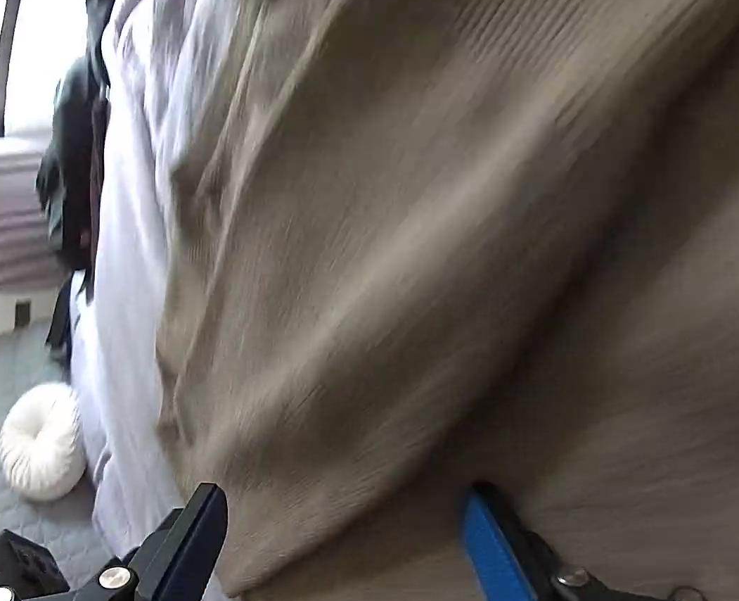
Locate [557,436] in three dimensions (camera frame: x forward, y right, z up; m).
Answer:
(0.080, 0.040, -0.027)

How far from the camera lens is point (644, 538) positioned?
0.196ft

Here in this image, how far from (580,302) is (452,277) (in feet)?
0.087

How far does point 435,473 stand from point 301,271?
72 millimetres

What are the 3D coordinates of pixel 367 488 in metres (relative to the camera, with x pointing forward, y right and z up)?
(0.117, 0.000, -0.055)

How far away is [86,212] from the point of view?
0.538 metres

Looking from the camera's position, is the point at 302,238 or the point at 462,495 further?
the point at 302,238

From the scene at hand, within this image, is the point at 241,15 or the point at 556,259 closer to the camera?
the point at 556,259

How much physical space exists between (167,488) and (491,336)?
35.7 centimetres

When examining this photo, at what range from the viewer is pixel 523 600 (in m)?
0.062

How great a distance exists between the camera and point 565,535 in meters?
0.075

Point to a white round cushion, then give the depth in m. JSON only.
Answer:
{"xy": [40, 443], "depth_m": 0.931}

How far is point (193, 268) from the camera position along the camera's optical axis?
0.216m

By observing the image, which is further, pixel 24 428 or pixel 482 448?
pixel 24 428

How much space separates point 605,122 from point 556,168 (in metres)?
0.013

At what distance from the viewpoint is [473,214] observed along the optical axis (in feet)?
0.268

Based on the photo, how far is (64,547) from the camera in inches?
33.50

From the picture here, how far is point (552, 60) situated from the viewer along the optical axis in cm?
6.8
